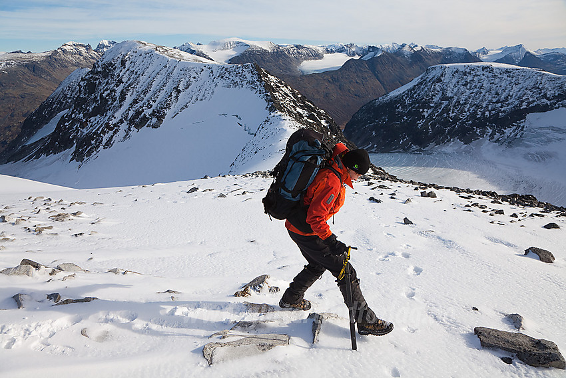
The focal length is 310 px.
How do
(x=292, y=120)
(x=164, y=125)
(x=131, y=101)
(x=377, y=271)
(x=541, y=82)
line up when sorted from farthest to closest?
(x=541, y=82), (x=131, y=101), (x=164, y=125), (x=292, y=120), (x=377, y=271)

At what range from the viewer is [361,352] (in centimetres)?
327

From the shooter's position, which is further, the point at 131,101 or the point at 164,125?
the point at 131,101

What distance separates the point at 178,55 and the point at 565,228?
216 feet

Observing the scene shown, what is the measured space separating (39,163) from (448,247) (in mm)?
80426

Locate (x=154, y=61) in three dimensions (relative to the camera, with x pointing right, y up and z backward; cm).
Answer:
(-2384, 2378, -5838)

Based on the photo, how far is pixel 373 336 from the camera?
360 cm

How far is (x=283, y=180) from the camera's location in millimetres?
3438

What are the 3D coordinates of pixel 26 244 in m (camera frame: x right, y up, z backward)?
(-5.53, -1.19, -6.78)

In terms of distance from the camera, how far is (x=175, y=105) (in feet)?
160

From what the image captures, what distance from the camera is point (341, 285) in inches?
145

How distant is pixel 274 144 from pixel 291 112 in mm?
12632

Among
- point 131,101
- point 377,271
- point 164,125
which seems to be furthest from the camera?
point 131,101

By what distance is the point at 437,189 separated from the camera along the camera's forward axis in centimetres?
1591

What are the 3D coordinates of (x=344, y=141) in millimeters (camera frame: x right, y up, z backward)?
(7697, 5908, -39219)

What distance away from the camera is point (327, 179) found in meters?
3.41

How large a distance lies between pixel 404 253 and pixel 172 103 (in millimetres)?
49148

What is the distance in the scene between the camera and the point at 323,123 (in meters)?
40.0

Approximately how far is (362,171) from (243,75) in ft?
157

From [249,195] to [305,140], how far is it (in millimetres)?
8753

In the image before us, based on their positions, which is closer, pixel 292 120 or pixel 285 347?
pixel 285 347

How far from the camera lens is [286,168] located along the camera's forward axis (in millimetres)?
3434

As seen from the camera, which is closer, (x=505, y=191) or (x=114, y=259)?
(x=114, y=259)
